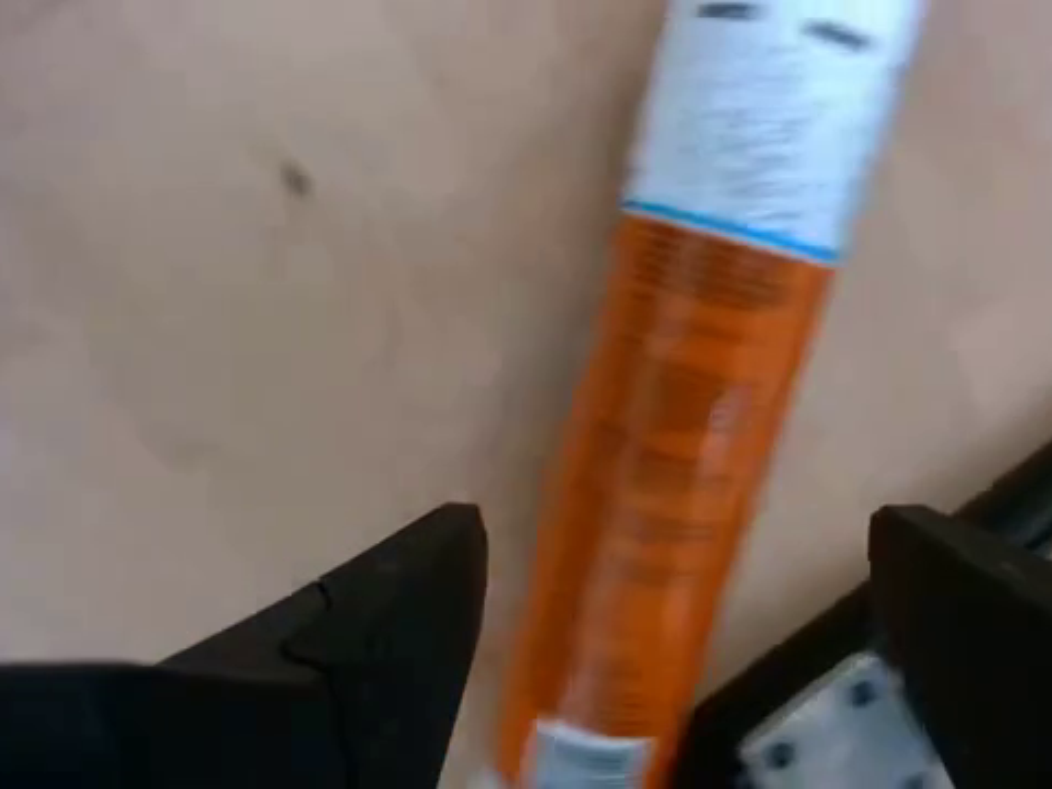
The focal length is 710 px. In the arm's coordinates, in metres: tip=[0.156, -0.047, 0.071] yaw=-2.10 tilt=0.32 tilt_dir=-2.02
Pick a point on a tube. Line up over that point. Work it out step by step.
Tube: at (698, 417)
Spot straight below the gripper: (587, 407)
Offset right in the image ~ 0.020 m
Offset up in the image ~ 0.001 m
Image right, in the arm's axes = (cos(yaw), sin(yaw)) = (cos(-2.10), sin(-2.10)) = (-0.505, -0.863)
Image up, in the arm's axes = (-sin(yaw), cos(yaw)) = (0.863, -0.505)
Move = offset right * image right + offset up * image up = 0.020 * (-0.505, -0.863) + 0.001 * (0.863, -0.505) = (-0.009, -0.018) m
Target = tip + move = (0.156, -0.047) + (-0.009, -0.018) = (0.147, -0.065) m
Distance to move = sqrt((-0.009)**2 + (-0.018)**2) = 0.02012 m
Already lined up (within 0.02 m)? 0.02012 >= 0.02, so no
